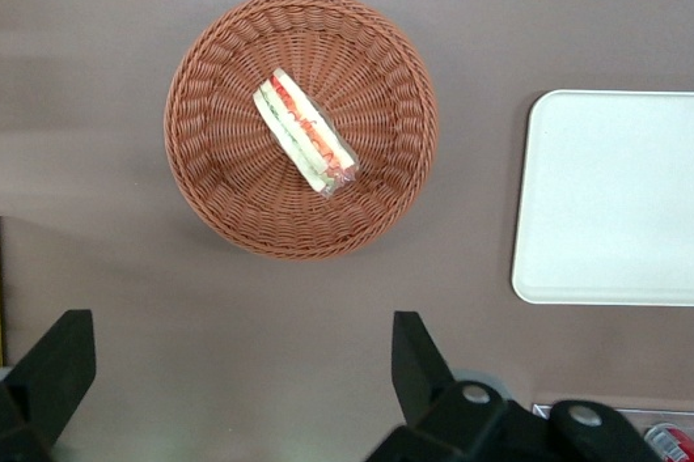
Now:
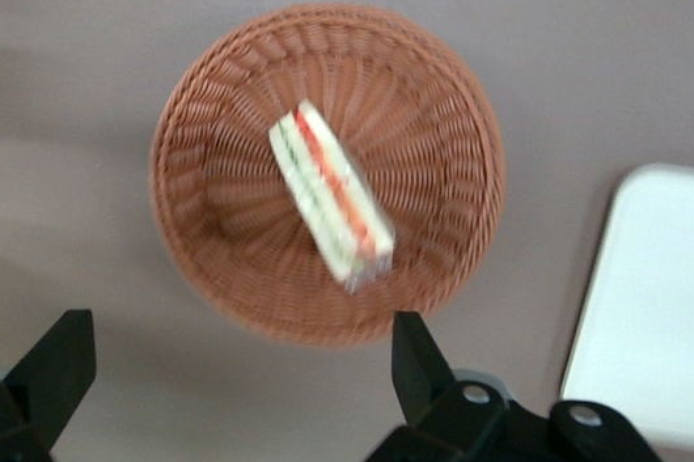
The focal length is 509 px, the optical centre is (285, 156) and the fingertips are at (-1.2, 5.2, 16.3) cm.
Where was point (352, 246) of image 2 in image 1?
[323, 166]
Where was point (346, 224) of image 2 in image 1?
[317, 152]
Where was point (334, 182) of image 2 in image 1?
[306, 123]
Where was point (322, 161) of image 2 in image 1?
[295, 110]
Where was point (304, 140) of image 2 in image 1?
[280, 97]
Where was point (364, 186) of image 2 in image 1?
[329, 124]
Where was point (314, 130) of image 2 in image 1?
[287, 88]
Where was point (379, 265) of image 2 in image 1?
[345, 177]
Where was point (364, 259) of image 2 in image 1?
[334, 175]
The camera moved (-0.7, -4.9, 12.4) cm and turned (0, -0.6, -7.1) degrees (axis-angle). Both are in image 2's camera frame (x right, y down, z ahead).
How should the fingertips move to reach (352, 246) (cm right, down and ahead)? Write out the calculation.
Same point in image 1: (323, 166)
Lens distortion: small
Corrected for the turn = (323, 166) rotated by (0, 0.6, 7.1) degrees = (327, 171)
Disparity in y = 171 - 246 = -75 px
Pixels from centre = 171 - 156 = 15 px
Depth = (focal length · move down - pixels from centre · move ahead) / disparity = (509 · (-4.9) - 15 · 12.4) / (-75) = (-2494.1 - 186) / (-75) = -2680.1 / (-75) = 35.7 cm
Right of the camera = (x - centre x) · depth / focal length = (352 - 285) · 35.7 / 509 = 4.7 cm
Down from the camera = (y - centre y) · depth / focal length = (246 - 156) · 35.7 / 509 = 6.3 cm
Offset = (right, down, depth) - fingertips = (4.7, 6.3, 35.7) - (-1.2, 5.2, 16.3) = (5.9, 1.1, 19.4) cm
Between the fingers? no
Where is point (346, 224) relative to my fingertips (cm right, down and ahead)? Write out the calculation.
Same point in image 1: (317, 152)
Lens distortion: small
Corrected for the turn = (317, 152) rotated by (0, 0.6, 7.1) degrees = (323, 156)
Disparity in y = 156 - 224 = -68 px
Pixels from centre = 156 - 156 = 0 px
Depth = (focal length · move down - pixels from centre · move ahead) / disparity = (509 · (-4.9) - 0 · 12.4) / (-68) = (-2494.1 - 0) / (-68) = -2494.1 / (-68) = 36.7 cm
Right of the camera = (x - centre x) · depth / focal length = (346 - 285) · 36.7 / 509 = 4.4 cm
Down from the camera = (y - centre y) · depth / focal length = (224 - 156) · 36.7 / 509 = 4.9 cm
Offset = (right, down, depth) - fingertips = (4.4, 4.9, 36.7) - (-1.2, 5.2, 16.3) = (5.6, -0.3, 20.4) cm
Between the fingers? no
